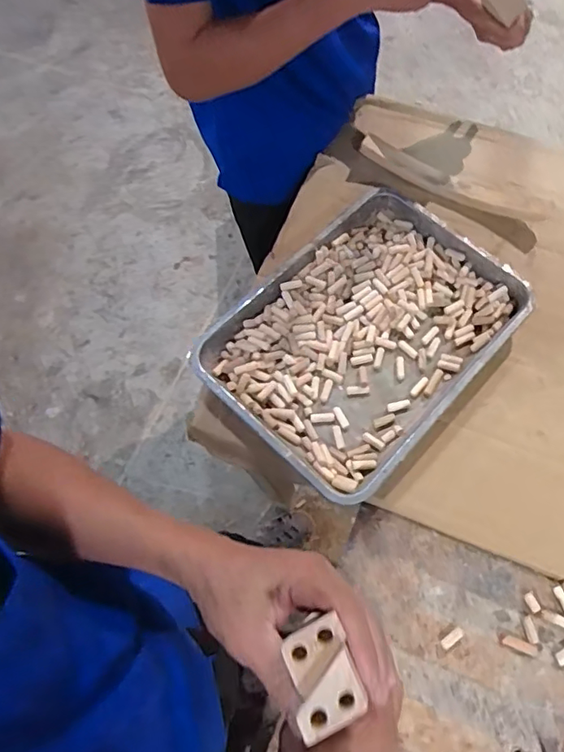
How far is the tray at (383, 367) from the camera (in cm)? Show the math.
Edge pixels: (481, 249), (284, 478)
Actual span ≈ 40.5 cm
Span in pixels = sqrt((481 - 284)^2 + (478 - 249)^2) = 302 px
Focal length ≈ 530 px
Depth = focal length * actual span / span in pixels = 530 * 40.5 / 302 = 71.1 cm
